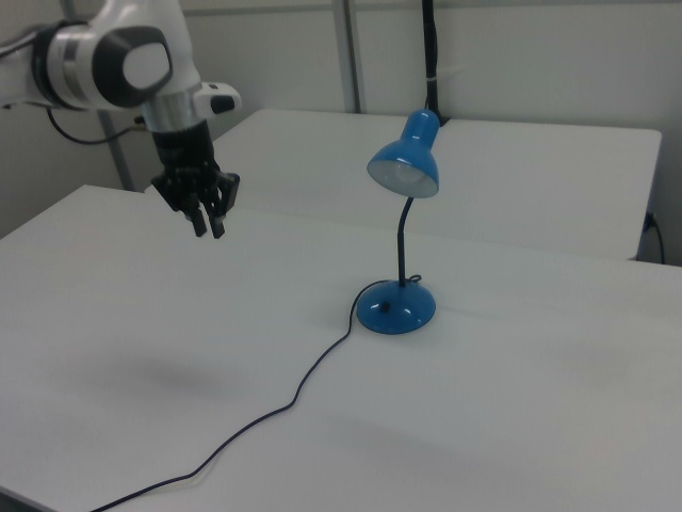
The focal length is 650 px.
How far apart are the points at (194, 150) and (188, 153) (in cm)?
0.9
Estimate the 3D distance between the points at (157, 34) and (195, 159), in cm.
17.3
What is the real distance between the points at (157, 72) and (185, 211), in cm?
24.3
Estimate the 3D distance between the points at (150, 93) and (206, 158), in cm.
13.9
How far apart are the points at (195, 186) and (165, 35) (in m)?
0.208
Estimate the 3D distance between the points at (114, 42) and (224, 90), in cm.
17.5
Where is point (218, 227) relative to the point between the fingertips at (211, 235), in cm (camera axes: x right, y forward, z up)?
1.6, -2.3, 1.0
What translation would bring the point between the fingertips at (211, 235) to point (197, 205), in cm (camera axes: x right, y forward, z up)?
-1.8, -1.4, 4.4
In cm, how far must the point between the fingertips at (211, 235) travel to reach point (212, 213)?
5.2
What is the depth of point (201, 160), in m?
0.877
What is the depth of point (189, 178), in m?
0.910
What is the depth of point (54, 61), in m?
0.728
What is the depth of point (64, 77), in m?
0.729
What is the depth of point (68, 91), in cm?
74.0
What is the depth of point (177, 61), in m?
0.803
